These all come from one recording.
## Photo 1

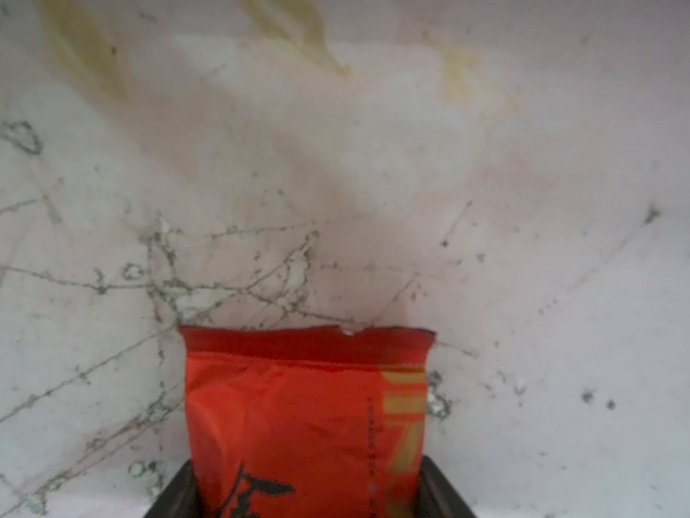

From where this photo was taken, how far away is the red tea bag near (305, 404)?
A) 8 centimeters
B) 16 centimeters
A
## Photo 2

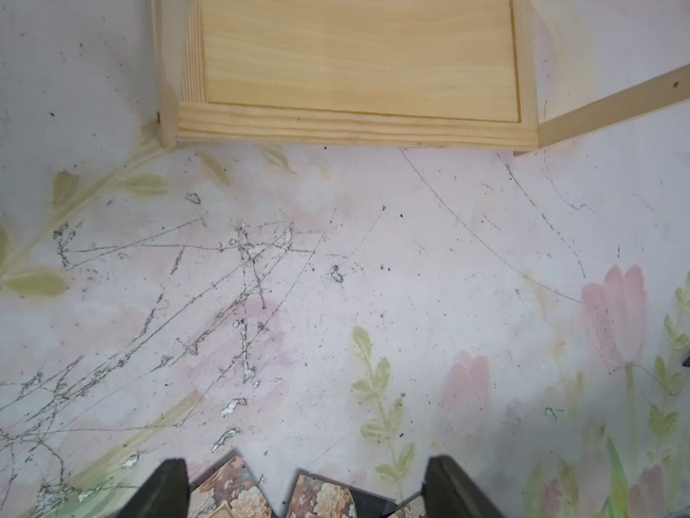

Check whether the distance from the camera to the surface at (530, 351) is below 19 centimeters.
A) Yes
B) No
B
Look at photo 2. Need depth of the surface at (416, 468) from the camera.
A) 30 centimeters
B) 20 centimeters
A
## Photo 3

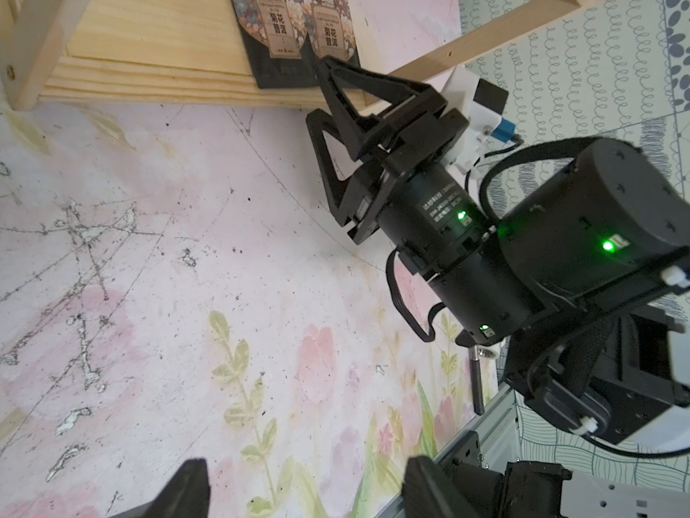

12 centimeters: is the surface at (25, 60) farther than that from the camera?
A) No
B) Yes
B
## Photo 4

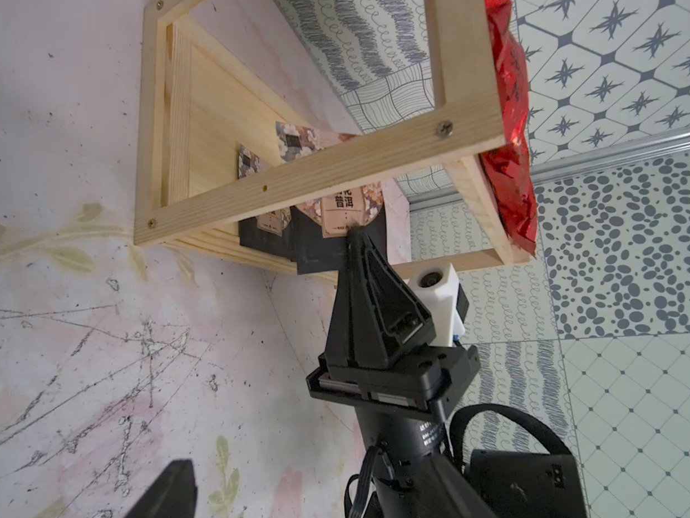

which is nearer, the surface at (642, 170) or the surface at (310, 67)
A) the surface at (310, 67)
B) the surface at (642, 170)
A
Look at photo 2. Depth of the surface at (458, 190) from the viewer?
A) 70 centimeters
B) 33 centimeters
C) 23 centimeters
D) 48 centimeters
B
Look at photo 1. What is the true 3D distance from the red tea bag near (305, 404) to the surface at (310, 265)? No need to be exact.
3 centimeters.
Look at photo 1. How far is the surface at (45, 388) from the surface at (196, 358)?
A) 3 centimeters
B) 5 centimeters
B
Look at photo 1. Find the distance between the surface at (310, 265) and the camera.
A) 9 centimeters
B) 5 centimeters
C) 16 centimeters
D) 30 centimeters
A
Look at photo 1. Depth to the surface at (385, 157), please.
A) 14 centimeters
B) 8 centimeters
B
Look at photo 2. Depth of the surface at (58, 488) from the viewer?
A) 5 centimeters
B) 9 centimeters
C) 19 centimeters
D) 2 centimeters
C
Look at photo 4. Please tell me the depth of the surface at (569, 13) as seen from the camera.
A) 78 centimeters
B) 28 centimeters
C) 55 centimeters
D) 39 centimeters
C
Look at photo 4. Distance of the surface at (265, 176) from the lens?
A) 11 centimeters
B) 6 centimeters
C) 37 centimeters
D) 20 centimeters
D
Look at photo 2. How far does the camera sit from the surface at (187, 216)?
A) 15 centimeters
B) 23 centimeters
B
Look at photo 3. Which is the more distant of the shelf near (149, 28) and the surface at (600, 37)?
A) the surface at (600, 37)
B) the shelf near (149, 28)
A
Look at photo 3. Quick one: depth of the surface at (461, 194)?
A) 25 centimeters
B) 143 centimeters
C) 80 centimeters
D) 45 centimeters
A
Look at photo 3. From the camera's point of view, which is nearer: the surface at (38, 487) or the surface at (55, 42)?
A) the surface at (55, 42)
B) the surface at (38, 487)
A
